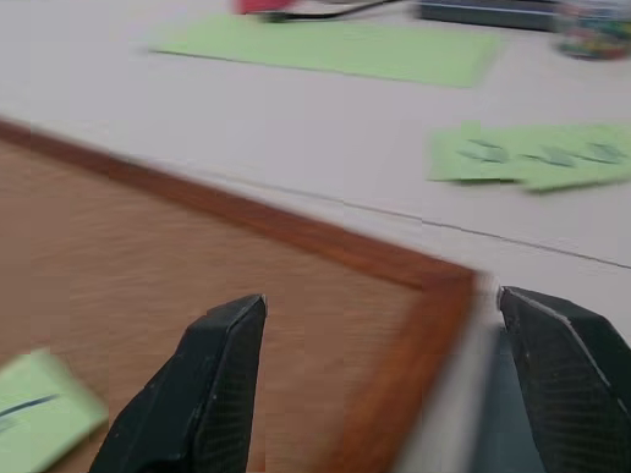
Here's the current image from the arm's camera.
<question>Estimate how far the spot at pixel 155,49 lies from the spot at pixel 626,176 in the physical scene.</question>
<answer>The segment joining the spot at pixel 626,176 and the spot at pixel 155,49 has a length of 38.6 cm.</answer>
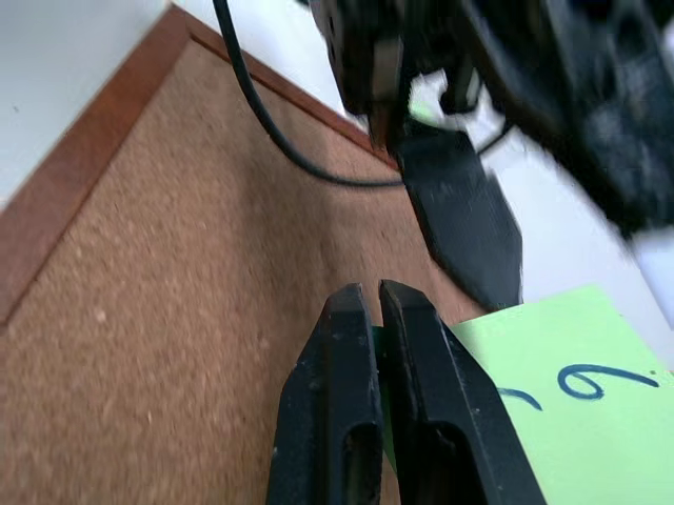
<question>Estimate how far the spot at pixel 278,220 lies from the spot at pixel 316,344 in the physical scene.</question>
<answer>The segment joining the spot at pixel 316,344 and the spot at pixel 278,220 has a length of 12.6 cm.</answer>
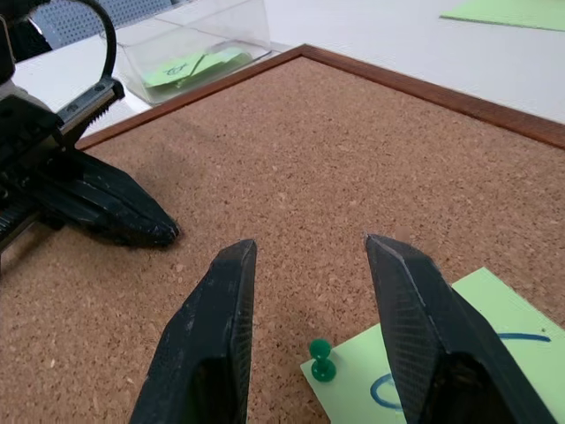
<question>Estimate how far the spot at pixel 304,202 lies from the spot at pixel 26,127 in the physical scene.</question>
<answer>The segment joining the spot at pixel 26,127 and the spot at pixel 304,202 has a length of 13.4 cm.</answer>
